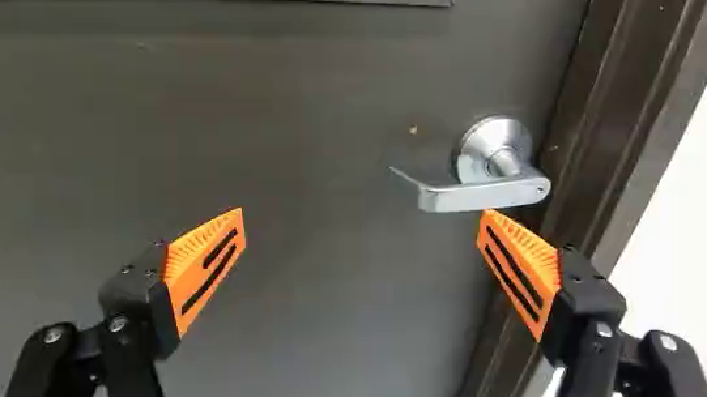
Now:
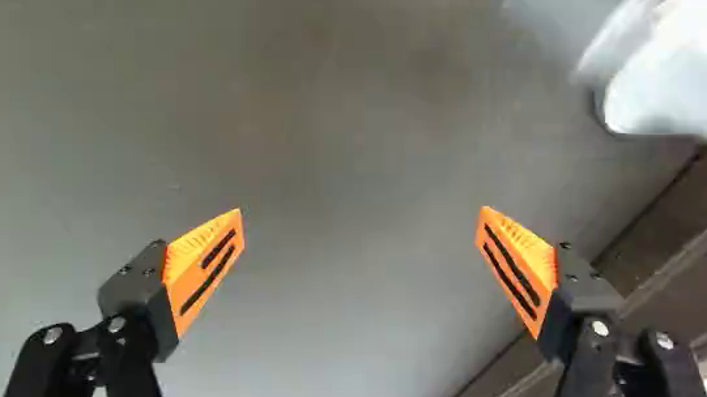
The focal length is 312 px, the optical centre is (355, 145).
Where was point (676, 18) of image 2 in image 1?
[477, 136]
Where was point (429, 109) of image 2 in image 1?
[373, 196]
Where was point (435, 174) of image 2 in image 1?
[385, 230]
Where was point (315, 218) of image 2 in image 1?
[319, 272]
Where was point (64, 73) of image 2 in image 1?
[177, 215]
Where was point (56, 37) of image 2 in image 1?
[177, 198]
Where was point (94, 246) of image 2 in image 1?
hidden
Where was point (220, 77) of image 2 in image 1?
[261, 202]
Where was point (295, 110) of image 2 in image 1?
[302, 211]
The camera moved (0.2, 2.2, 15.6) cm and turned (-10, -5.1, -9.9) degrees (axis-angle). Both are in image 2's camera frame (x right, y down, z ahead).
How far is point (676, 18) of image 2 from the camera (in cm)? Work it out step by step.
In image 1: (477, 136)
Lens distortion: too large to triangulate
Depth by eye ≈ 14.6 cm
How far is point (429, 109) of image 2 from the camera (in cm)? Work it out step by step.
In image 1: (373, 196)
Lens distortion: small
Corrected for the turn = (373, 196) rotated by (10, 5.1, 9.9) degrees = (396, 146)
Shift in y = 146 - 109 = 37 px
Pixels from centre = 146 - 145 = 1 px
Depth = (focal length · move down - pixels from centre · move ahead) / shift = (312 · 2.2 - 1 · 15.6) / 37 = (686.4 - 15.6) / 37 = 670.8 / 37 = 18.1 cm
